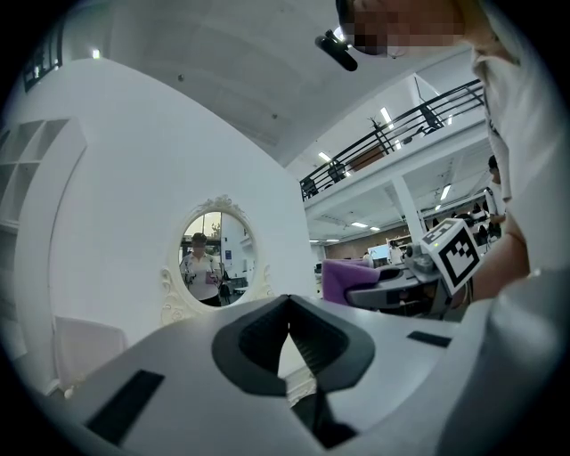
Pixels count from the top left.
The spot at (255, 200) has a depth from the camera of 98.5 cm.
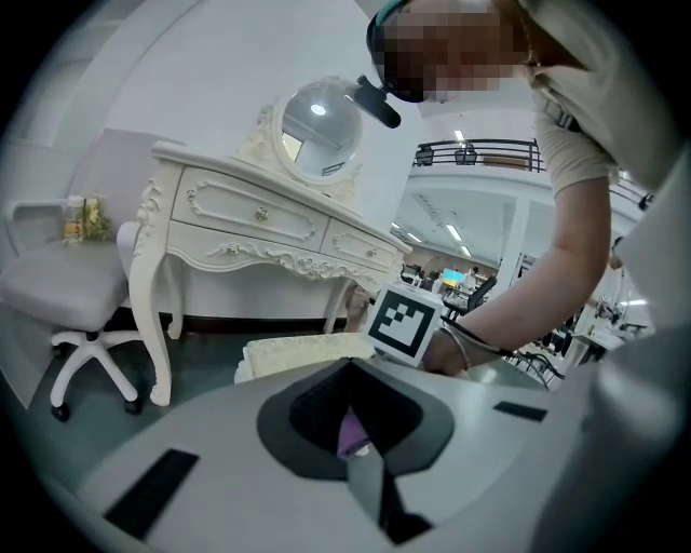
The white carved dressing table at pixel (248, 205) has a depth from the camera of 31.8 cm.
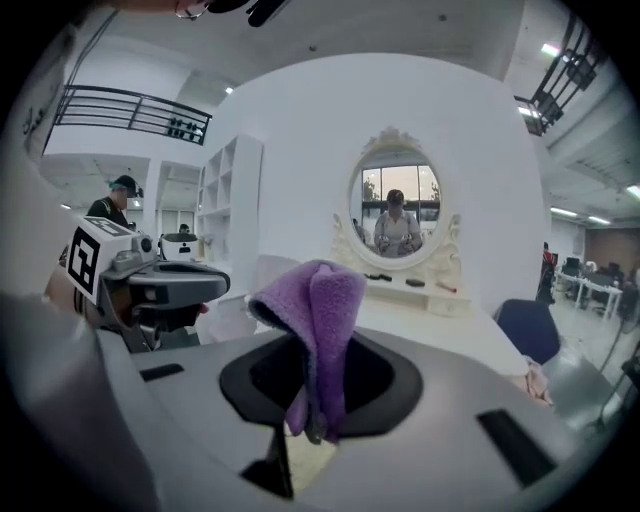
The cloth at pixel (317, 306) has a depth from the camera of 8.9 cm.
